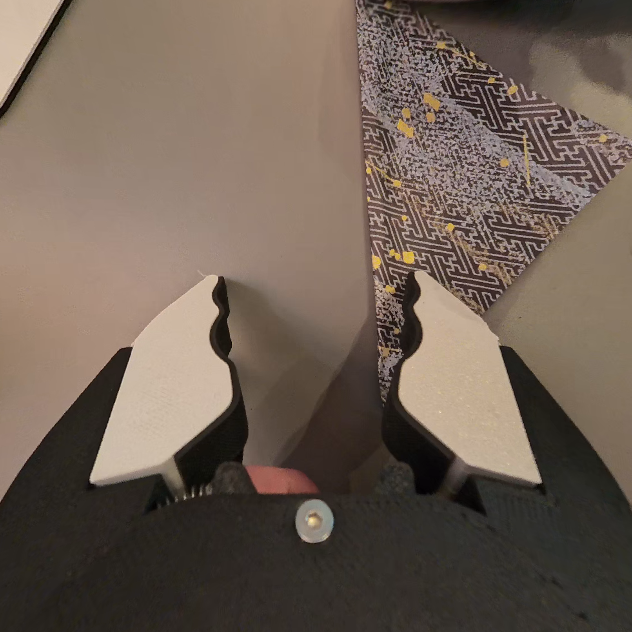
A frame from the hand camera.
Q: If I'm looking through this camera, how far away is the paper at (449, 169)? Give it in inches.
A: 5.5 inches from the camera.
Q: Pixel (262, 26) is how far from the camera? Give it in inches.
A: Roughly 5.5 inches.
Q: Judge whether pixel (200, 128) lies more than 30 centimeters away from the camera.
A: No.
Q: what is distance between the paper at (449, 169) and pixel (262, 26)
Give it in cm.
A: About 11.0 centimeters, straight-line.
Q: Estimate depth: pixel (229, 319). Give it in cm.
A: 14.3 centimeters or so.
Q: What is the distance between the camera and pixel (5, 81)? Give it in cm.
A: Somewhere near 13.8 centimeters.
